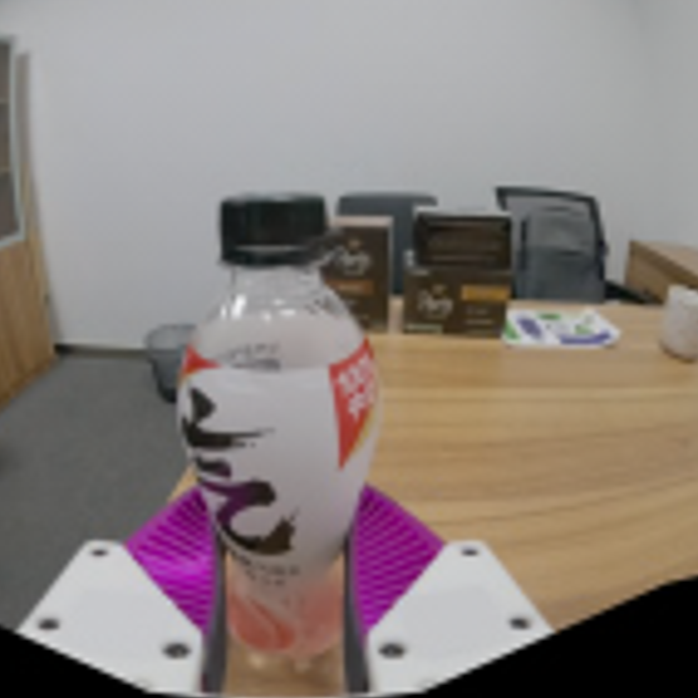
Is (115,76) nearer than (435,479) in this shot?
No

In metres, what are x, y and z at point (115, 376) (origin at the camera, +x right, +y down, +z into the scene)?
(-1.139, 0.149, 1.898)

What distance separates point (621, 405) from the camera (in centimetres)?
39.4

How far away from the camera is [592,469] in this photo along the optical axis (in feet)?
1.02

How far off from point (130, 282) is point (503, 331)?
185.0cm

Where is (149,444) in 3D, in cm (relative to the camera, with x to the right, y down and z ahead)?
(-71.8, 36.6, 143.7)

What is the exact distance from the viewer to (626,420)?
0.37 m

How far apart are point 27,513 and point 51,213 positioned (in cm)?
153.1

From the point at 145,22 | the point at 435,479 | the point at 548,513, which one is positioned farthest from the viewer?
the point at 145,22

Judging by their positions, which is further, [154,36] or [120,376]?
[120,376]

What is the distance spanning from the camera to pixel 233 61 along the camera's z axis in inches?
57.36

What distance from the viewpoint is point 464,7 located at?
131.5 cm

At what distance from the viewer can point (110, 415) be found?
1581mm

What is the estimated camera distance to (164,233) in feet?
5.84

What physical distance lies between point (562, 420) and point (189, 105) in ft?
6.00

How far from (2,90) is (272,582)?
93.61 inches

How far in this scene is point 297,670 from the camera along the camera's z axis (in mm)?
172

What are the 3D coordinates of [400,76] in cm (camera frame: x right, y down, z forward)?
(24.7, -108.2, 147.3)

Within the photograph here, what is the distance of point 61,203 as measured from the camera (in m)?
1.72

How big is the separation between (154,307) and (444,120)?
5.176 feet

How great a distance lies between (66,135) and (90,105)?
20.5 centimetres

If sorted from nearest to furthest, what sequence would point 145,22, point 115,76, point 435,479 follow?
point 435,479, point 145,22, point 115,76

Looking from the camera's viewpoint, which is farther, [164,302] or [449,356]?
[164,302]
